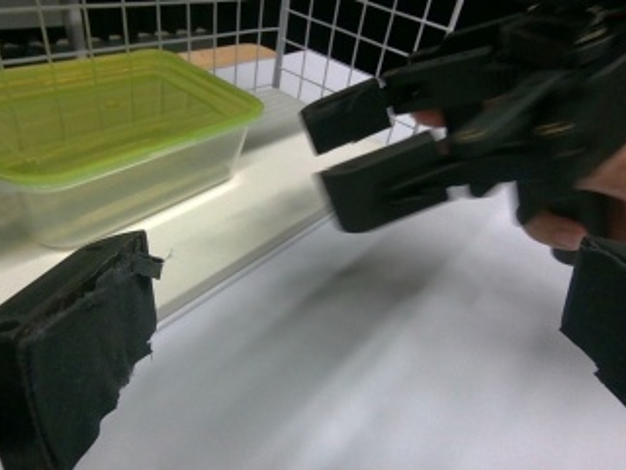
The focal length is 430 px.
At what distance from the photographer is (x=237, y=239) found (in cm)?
23.8

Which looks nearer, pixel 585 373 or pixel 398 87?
pixel 398 87

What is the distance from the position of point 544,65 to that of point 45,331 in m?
0.167

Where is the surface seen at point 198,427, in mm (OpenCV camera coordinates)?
(-46, 77, 170)

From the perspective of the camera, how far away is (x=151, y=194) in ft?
0.755

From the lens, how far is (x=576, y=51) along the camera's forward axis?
0.136 meters

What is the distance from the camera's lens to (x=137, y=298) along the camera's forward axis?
0.083 meters

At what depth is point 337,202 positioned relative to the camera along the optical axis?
136mm

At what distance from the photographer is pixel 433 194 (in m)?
0.136

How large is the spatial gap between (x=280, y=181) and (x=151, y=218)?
0.090 m

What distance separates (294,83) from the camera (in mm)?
435

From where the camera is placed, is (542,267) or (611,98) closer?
(611,98)

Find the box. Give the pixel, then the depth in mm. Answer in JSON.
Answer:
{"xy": [81, 138], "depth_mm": 279}

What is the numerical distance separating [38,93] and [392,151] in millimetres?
236

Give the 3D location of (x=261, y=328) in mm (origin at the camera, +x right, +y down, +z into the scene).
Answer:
(-26, 46, 212)

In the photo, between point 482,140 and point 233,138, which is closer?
point 482,140

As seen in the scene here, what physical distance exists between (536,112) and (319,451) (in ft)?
0.484

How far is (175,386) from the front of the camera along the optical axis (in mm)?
181
